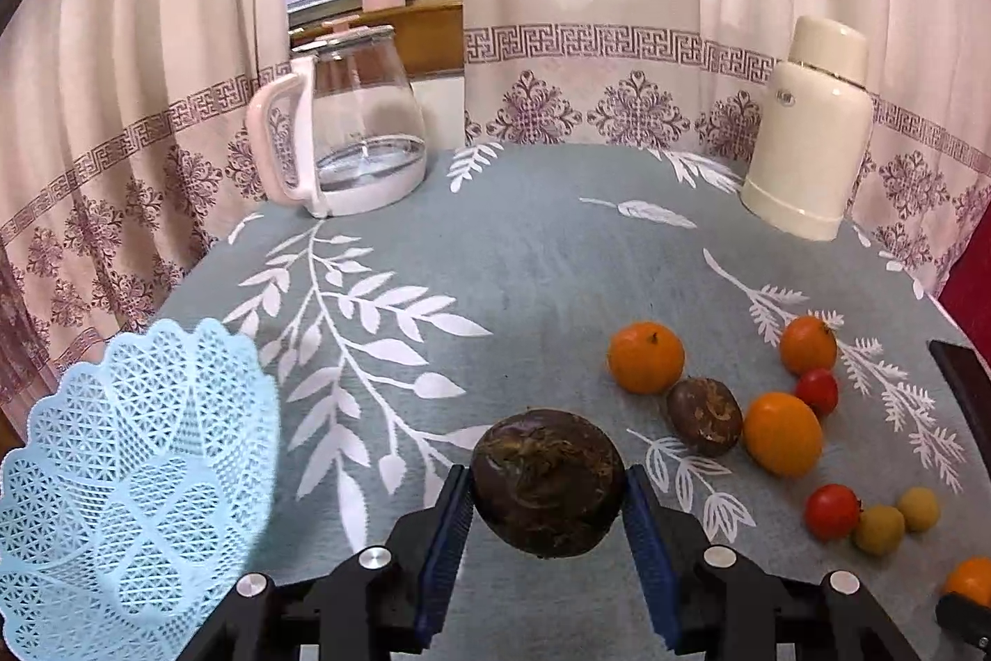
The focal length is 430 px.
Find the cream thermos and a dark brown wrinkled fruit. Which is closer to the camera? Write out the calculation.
Cream thermos: pixel (810, 130), depth ~ 31.2 cm
Dark brown wrinkled fruit: pixel (549, 482), depth ~ 10.4 cm
Depths: 10.4 < 31.2
Closer to the camera: dark brown wrinkled fruit
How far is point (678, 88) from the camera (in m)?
0.482
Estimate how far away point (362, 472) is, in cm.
18.7
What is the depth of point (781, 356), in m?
0.244
